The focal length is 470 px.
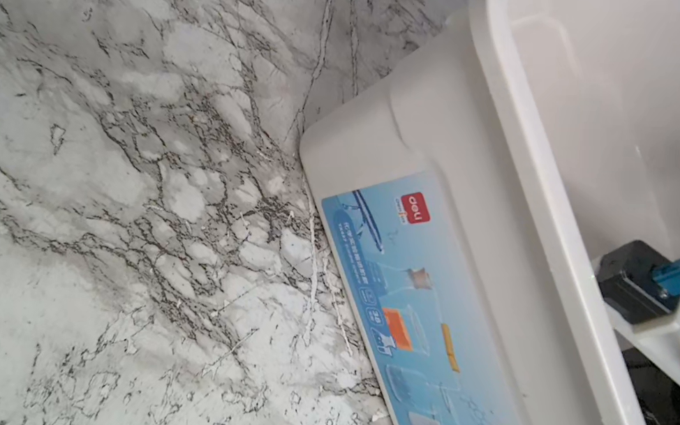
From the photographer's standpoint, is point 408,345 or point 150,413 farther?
point 408,345

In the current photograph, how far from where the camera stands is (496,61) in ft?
0.66

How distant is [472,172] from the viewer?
238 mm

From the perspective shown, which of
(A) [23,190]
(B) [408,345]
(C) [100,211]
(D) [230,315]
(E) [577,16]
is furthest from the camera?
(E) [577,16]

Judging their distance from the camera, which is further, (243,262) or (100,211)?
(243,262)

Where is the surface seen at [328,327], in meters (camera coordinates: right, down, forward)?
(-0.012, 0.076, 0.341)

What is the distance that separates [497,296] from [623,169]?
0.21m

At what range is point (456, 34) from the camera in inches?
8.61

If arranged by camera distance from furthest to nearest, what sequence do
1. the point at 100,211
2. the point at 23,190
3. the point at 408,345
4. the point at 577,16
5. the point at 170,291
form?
the point at 577,16
the point at 408,345
the point at 170,291
the point at 100,211
the point at 23,190

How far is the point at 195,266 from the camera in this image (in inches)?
10.96

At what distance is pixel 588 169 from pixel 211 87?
29.8cm

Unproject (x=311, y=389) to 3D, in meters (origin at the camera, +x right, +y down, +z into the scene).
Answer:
(-0.022, 0.112, 0.325)

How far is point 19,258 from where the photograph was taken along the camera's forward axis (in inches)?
8.43

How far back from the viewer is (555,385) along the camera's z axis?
24.7 cm

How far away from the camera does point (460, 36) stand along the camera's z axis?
0.22m

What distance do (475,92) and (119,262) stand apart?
0.20 m

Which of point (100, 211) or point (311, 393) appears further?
point (311, 393)

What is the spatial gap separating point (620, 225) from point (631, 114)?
81mm

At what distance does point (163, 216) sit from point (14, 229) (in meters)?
0.08

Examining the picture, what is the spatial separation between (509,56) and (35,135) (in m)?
0.23

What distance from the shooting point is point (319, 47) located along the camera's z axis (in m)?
0.37

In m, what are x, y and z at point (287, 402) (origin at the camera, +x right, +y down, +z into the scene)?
(-0.037, 0.116, 0.310)

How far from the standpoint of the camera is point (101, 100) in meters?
0.25
